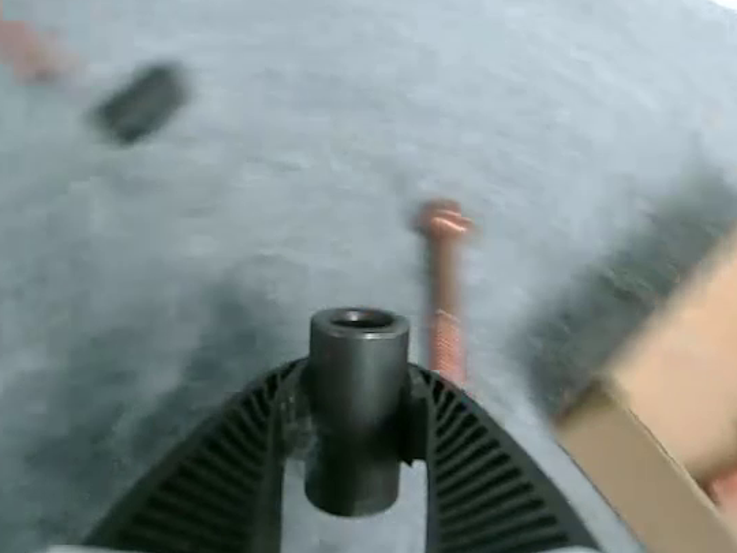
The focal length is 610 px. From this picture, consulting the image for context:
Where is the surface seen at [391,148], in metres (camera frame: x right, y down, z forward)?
(0.009, -0.052, 0.246)

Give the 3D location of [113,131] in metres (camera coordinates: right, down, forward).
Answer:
(-0.088, -0.050, 0.215)

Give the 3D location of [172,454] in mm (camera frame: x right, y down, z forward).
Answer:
(-29, 26, 94)

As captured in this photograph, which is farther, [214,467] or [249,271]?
[249,271]

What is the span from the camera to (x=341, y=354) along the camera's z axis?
0.113m

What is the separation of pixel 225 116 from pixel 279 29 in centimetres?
6.0

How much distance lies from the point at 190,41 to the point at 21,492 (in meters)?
0.178

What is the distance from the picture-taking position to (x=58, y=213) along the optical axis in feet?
0.650

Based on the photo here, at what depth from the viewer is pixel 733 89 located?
32.3cm

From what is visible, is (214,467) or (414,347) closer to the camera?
(214,467)

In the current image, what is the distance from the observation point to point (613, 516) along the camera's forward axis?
185 millimetres

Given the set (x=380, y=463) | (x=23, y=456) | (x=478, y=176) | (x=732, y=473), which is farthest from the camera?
(x=478, y=176)

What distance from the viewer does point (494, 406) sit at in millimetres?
196

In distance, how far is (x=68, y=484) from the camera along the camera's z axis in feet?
0.521

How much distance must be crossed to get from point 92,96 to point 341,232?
10.4cm

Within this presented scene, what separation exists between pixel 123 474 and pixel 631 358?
0.453 feet

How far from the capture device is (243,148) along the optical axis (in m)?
0.229

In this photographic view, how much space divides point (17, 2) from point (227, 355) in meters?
0.173

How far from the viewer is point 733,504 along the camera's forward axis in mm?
187

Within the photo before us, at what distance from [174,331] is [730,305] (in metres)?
0.206

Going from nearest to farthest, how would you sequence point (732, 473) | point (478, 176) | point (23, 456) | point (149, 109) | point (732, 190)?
point (23, 456) → point (732, 473) → point (149, 109) → point (478, 176) → point (732, 190)

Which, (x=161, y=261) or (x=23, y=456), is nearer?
(x=23, y=456)

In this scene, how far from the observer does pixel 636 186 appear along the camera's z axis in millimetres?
265
